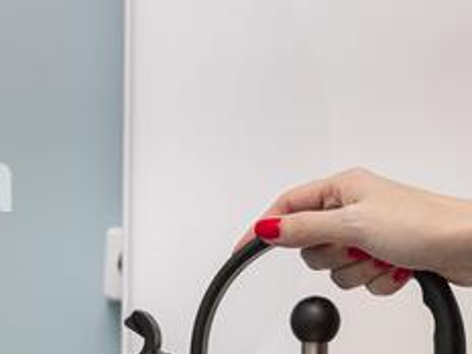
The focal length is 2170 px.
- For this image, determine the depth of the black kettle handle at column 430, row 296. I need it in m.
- 1.314 meters from the camera.
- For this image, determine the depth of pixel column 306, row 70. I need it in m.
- 1.617 meters from the camera.
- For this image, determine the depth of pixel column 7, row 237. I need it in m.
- 1.692 meters from the camera.
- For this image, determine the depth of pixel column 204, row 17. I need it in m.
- 1.608 meters from the camera.
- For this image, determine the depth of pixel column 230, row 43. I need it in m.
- 1.613 meters from the camera.
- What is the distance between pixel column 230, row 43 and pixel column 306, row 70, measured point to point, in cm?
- Somewhere around 5.9 centimeters.
